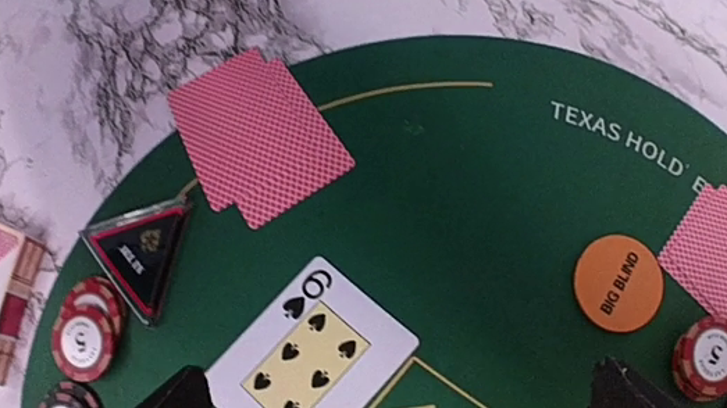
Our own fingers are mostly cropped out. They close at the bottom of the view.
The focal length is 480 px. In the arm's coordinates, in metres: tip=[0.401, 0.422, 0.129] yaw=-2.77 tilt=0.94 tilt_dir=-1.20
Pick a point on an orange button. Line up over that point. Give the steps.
Orange button: pixel (619, 276)
Where the gripper would land: (402, 393)
Gap right in the image ≈ 0.107 m
Gap up in the image ≈ 0.048 m
Image right, in the arm's axes = (cos(yaw), sin(yaw)) = (cos(-2.77), sin(-2.77)) = (-0.932, -0.363)
Image up, in the arm's axes = (-sin(yaw), cos(yaw)) = (0.363, -0.932)
Move = gap right × image right + gap up × image up = 0.107 × (-0.932, -0.363) + 0.048 × (0.363, -0.932) = (-0.082, -0.084) m
Goal = tip + move = (0.401, 0.422) + (-0.082, -0.084) = (0.319, 0.338) m
Length of the move = √((-0.082)² + (-0.084)²) = 0.117 m
Lined up before moving (within 0.02 m)? 0.117 ≥ 0.02, so no
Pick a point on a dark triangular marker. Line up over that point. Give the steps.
Dark triangular marker: pixel (134, 244)
Where the gripper would land: (402, 393)
Gap right in the image ≈ -0.138 m
Gap up in the image ≈ 0.065 m
Image right, in the arm's axes = (cos(yaw), sin(yaw)) = (cos(-2.77), sin(-2.77)) = (-0.932, -0.363)
Image up, in the arm's axes = (-sin(yaw), cos(yaw)) = (0.363, -0.932)
Move = gap right × image right + gap up × image up = -0.138 × (-0.932, -0.363) + 0.065 × (0.363, -0.932) = (0.152, -0.010) m
Goal = tip + move = (0.401, 0.422) + (0.152, -0.010) = (0.553, 0.412) m
Length of the move = √(0.152² + (-0.010)²) = 0.152 m
Lined up before moving (within 0.02 m)? 0.152 ≥ 0.02, so no
